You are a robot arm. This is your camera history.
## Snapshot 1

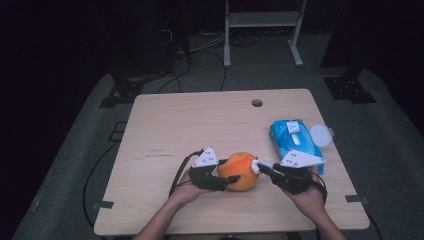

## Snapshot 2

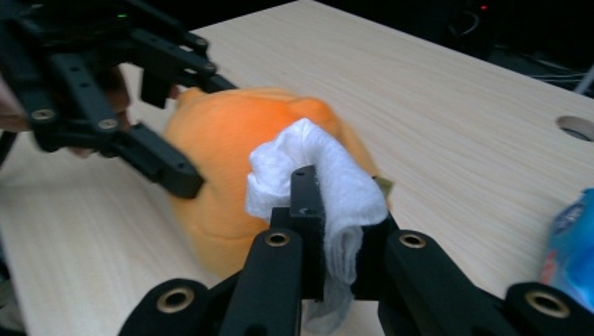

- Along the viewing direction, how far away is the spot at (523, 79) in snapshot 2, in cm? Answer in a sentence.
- Looking through the camera, the spot at (523, 79) in snapshot 2 is about 43.1 centimeters away.
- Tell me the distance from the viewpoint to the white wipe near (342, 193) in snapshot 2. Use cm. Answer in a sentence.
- The picture puts the white wipe near (342, 193) in snapshot 2 at a depth of 8.1 centimeters.
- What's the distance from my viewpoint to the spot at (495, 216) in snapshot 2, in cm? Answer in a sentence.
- The spot at (495, 216) in snapshot 2 has a depth from the camera of 26.2 centimeters.
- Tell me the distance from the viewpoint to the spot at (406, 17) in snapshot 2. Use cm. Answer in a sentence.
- The distance between the lens and the spot at (406, 17) in snapshot 2 is 143.5 centimeters.
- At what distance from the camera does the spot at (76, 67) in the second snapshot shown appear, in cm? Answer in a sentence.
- The depth at the spot at (76, 67) in the second snapshot shown is 14.4 centimeters.
